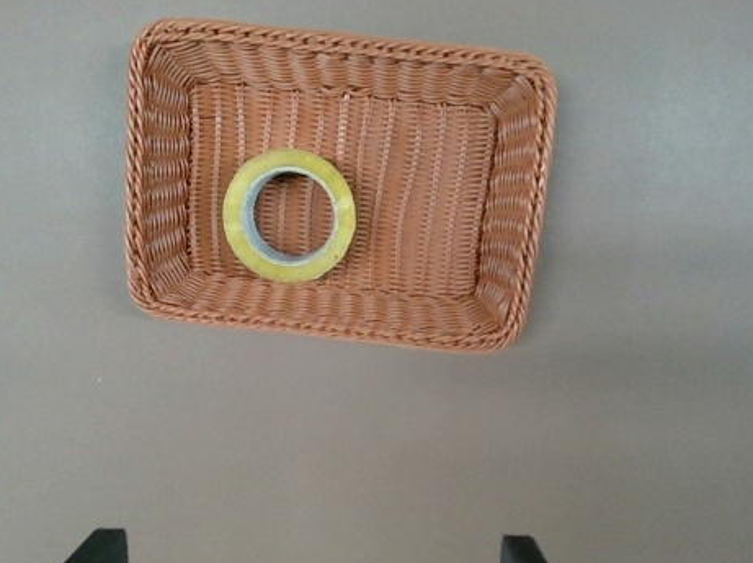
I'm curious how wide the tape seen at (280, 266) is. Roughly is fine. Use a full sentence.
The span of the tape seen at (280, 266) from edge to edge is 11 cm.
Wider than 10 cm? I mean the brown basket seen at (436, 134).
yes
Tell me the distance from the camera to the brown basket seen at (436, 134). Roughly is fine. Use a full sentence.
The brown basket seen at (436, 134) sits 57 cm from the camera.
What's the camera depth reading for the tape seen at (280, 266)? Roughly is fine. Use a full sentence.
The distance between the camera and the tape seen at (280, 266) comes out to 55 cm.
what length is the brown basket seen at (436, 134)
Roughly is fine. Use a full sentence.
The estimate for the length of the brown basket seen at (436, 134) is 34 cm.
